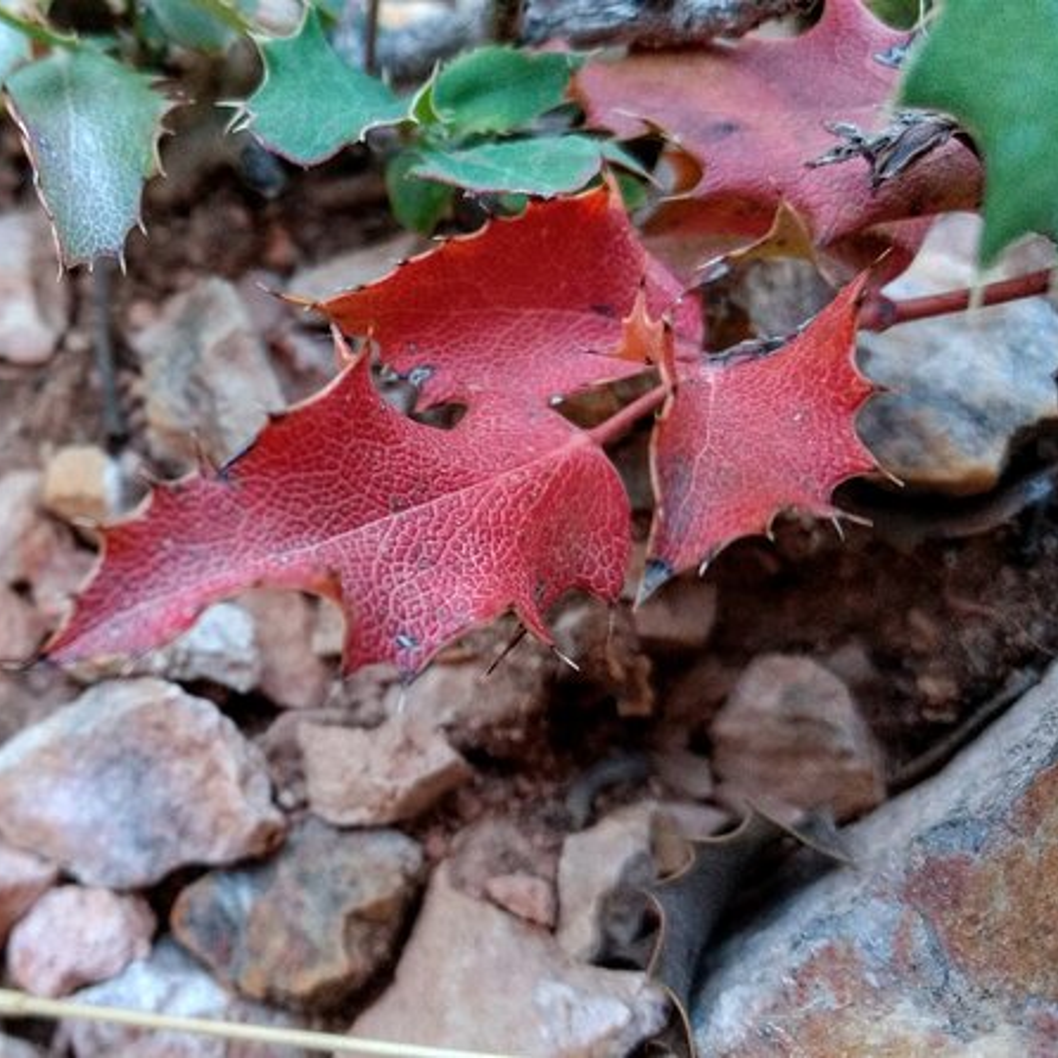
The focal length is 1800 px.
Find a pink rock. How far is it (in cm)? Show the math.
Position in the image: (77, 940)
Opposite edges: (8, 966), (153, 914)
Apparent span = √((153 − 8)² + (966 − 914)²) = 154 px
Real span ≈ 1.5 cm
Distance = focal length × real span ÷ apparent span = 1800 × 1.5 ÷ 154 = 17.5 cm
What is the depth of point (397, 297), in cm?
15.7
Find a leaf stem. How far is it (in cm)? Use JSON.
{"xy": [1002, 292], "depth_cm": 15.8}
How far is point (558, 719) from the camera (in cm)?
18.2
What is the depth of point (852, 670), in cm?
17.9
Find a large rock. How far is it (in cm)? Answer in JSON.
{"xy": [131, 786], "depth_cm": 18.2}
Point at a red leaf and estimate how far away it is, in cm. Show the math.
Position in the image: (366, 527)
Opposite edges: (96, 570), (622, 494)
Apparent span = √((622 − 96)² + (570 − 494)²) = 531 px
Real span ≈ 4.4 cm
Distance = focal length × real span ÷ apparent span = 1800 × 4.4 ÷ 531 = 14.9 cm
